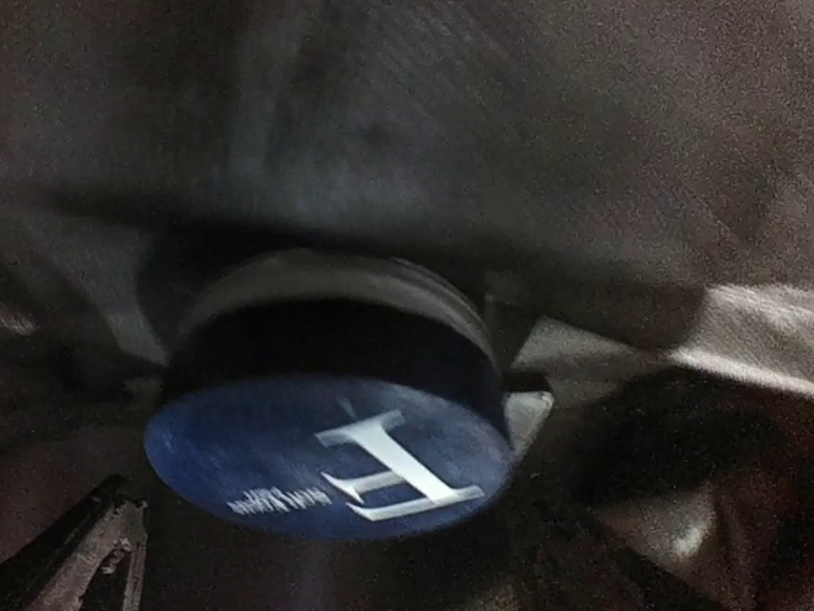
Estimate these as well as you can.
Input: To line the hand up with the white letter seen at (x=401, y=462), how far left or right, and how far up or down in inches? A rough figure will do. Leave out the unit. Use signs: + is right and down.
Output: +0, -1
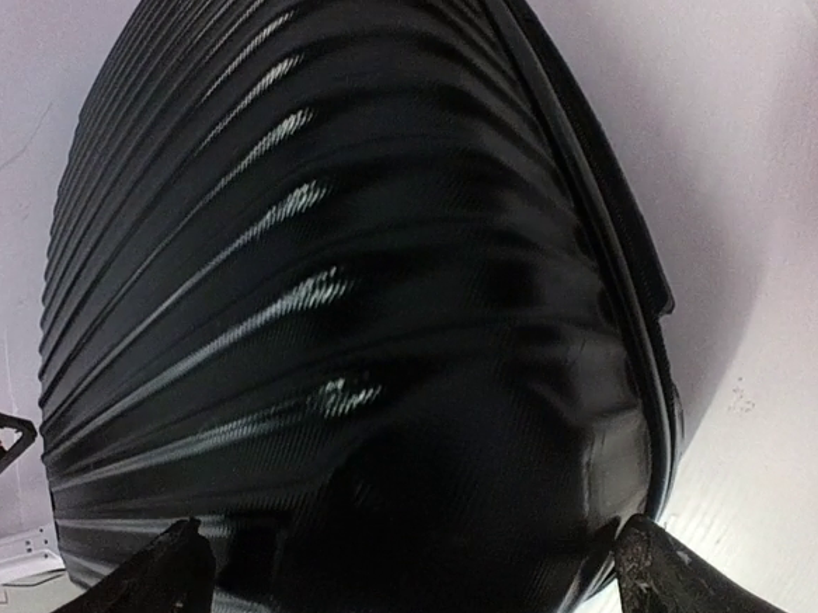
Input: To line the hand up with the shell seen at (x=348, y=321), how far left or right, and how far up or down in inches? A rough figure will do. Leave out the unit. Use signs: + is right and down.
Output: +0, -2
